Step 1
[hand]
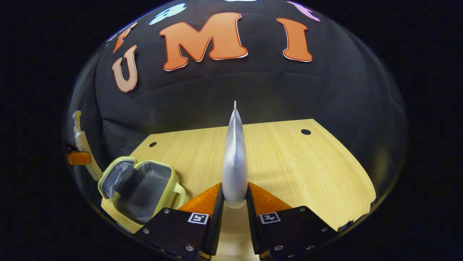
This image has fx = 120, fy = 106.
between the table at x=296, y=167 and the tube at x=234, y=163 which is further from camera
The table is further away.
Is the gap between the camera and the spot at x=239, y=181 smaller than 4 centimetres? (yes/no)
No.
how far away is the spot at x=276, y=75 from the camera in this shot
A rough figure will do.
43 centimetres or so.
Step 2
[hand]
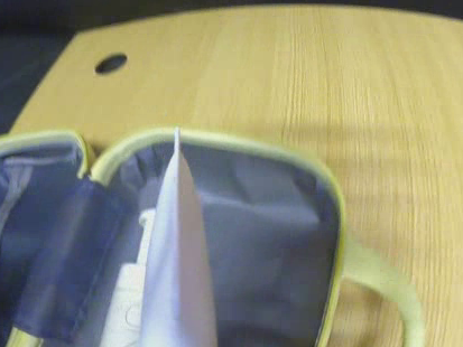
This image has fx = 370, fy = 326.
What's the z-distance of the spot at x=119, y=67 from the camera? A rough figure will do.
It's about 52 centimetres away.
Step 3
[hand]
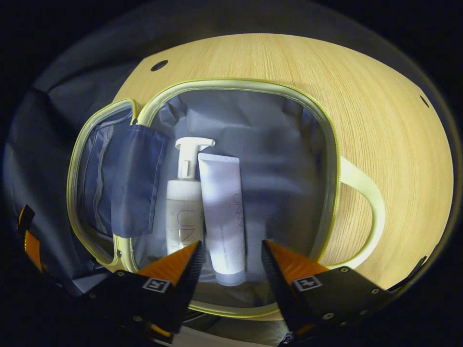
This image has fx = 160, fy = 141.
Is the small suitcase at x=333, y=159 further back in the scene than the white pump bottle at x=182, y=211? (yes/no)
No.
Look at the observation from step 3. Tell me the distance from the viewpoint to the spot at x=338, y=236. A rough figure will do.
Its depth is about 15 centimetres.
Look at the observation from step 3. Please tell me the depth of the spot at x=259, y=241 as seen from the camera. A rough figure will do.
Depth: 17 centimetres.
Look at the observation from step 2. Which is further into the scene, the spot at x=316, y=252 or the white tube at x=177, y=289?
The spot at x=316, y=252 is the farther one.
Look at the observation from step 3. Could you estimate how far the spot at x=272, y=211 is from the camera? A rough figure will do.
The depth is 17 centimetres.
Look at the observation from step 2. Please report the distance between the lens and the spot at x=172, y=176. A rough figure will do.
The spot at x=172, y=176 sits about 14 centimetres away.
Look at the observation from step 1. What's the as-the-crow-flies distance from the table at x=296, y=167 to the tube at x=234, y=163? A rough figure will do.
Close to 34 centimetres.
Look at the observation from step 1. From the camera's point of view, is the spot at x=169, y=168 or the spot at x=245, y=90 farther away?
I think the spot at x=245, y=90.
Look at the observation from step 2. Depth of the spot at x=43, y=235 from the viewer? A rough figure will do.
It's roughly 31 centimetres from the lens.
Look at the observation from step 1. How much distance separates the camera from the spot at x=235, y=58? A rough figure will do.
It's 37 centimetres away.
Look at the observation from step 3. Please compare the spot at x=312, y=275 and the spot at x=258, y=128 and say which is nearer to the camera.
The spot at x=312, y=275 is closest.
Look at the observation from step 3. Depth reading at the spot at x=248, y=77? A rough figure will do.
The depth is 23 centimetres.
